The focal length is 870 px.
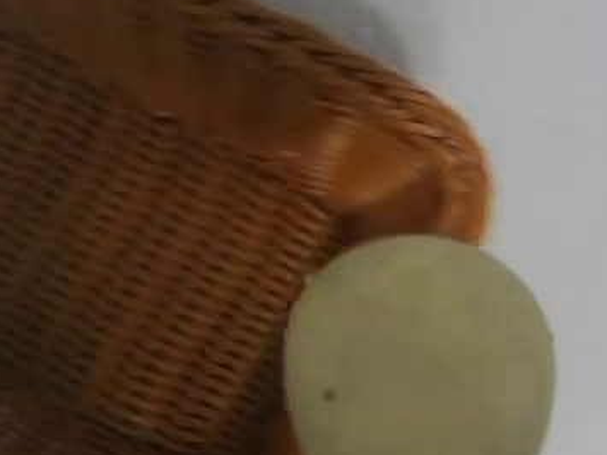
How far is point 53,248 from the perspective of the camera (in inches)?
12.97

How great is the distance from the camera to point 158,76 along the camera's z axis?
309mm

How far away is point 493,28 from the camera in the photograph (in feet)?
1.08

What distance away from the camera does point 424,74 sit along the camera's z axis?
1.088 feet

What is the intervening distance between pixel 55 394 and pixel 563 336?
18.3cm

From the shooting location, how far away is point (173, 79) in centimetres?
30.4

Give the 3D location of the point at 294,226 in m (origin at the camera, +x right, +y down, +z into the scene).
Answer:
(-0.003, 0.000, 0.321)

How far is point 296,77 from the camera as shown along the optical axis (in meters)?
0.26

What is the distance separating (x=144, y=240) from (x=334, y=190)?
0.07 metres

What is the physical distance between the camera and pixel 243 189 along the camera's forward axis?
324 mm

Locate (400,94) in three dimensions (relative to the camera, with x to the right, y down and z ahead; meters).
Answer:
(0.028, -0.038, 0.250)

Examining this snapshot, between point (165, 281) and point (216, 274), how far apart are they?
0.02 meters

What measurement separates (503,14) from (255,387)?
6.58 inches

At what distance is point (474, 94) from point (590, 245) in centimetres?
7.1

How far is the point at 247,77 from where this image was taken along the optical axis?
0.27 meters

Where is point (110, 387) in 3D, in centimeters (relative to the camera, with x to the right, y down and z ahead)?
(-6.8, 5.7, 32.1)

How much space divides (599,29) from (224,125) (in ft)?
0.47

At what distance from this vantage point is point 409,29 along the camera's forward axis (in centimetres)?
33.5
